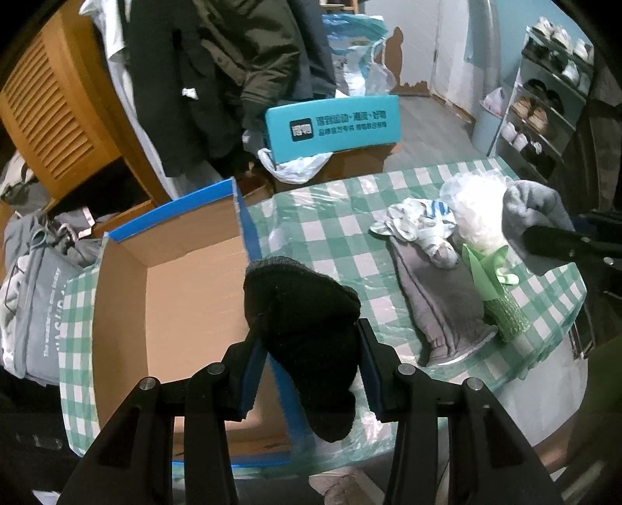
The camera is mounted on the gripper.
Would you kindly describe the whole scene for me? A two-jawed black gripper is holding a dark, fuzzy fabric item over a table with a green and white checked cover. An open cardboard box with a blue rim sits on the left of the table, and some grey and patterned fabric items lie with a clear plastic bag on the right. Around the table there are hanging jackets, piled clothes, a slatted cupboard and a rack of shoes.
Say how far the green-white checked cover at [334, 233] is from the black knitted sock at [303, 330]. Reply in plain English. Roughly 27 centimetres.
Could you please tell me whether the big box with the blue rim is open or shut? It's open.
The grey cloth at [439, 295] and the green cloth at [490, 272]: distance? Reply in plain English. Approximately 9 centimetres.
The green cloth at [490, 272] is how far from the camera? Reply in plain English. I'd say 25 centimetres.
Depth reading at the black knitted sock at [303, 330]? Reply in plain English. 9 centimetres or so.
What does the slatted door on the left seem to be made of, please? Wood.
